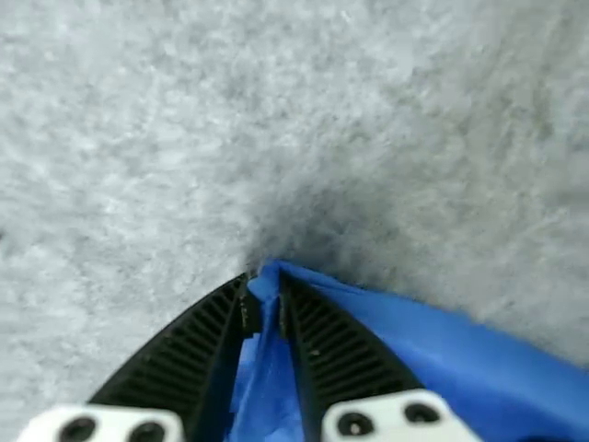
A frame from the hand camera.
> Distance of the blue shirt at column 443, row 350 from camera < 7 inches?
yep
> How far away does the spot at column 47, row 248 sit from the point where this was shot? Give it in inches.
Close to 4 inches.
> From this vantage point, how far off is the spot at column 225, row 299? Give it in inches.
The depth is 4 inches.
> Kindly provide the distance between the spot at column 47, row 248 and the blue shirt at column 443, row 350. Give it in inches.
I get 4 inches.
